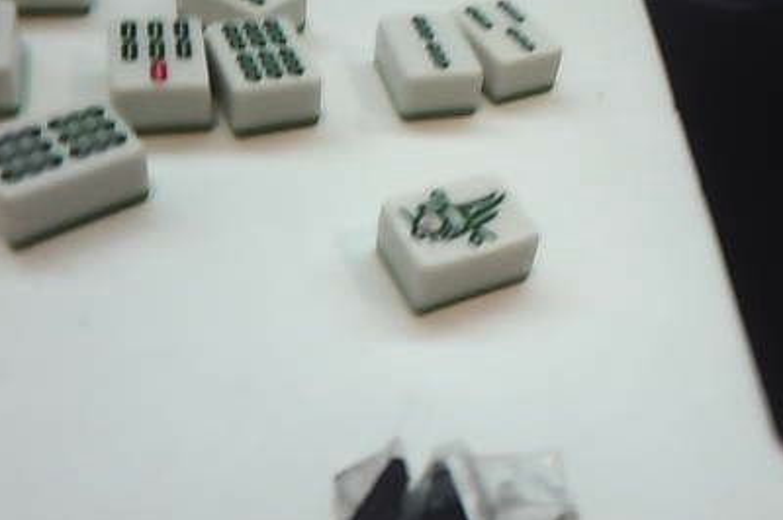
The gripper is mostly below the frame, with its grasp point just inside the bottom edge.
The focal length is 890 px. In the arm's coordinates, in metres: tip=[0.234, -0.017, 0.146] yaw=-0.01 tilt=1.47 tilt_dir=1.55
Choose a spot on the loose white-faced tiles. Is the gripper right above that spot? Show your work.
Loose white-faced tiles: at (459, 237)
Going straight down, the gripper lands: below the image
Error right in the image ≈ 0.007 m
Error up in the image ≈ 0.155 m
Image right, in the arm's axes = (cos(yaw), sin(yaw)) = (cos(-0.01), sin(-0.01)) = (1.000, -0.010)
Image up, in the arm's axes = (-sin(yaw), cos(yaw)) = (0.010, 1.000)
Move = error right * image right + error up * image up = 0.007 * (1.000, -0.010) + 0.155 * (0.010, 1.000) = (0.009, 0.155) m
New position = tip + move = (0.234, -0.017) + (0.009, 0.155) = (0.243, 0.138) m
Distance to move = sqrt(0.009^2 + 0.155^2) = 0.155 m
Lined up (within 0.02 m)? 0.155 >= 0.02, so no
